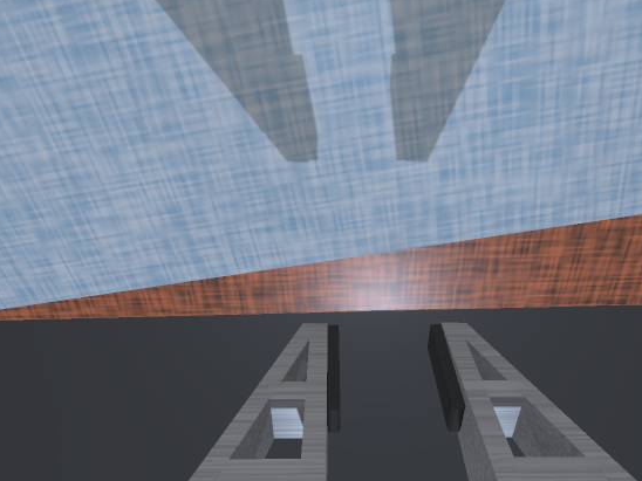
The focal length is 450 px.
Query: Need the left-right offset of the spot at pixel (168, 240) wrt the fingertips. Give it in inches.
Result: Left: 2.1 inches.
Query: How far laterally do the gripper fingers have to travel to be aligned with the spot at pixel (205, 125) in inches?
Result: Left: 1.5 inches.
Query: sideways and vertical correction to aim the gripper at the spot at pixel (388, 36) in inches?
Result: Right: 0.1 inches / up: 2.0 inches.
